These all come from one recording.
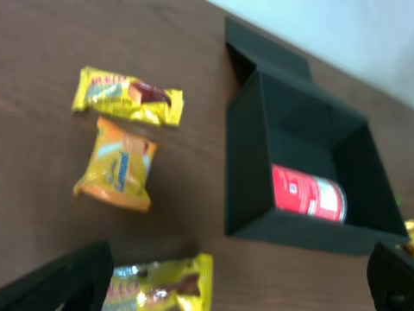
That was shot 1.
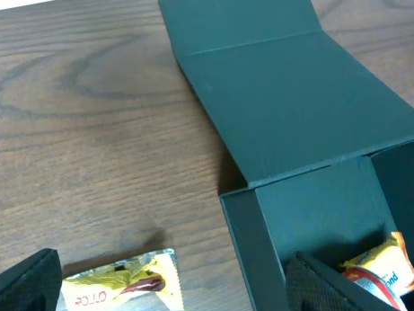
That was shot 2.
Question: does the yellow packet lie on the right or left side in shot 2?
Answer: left

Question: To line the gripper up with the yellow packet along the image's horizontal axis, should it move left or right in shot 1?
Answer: left

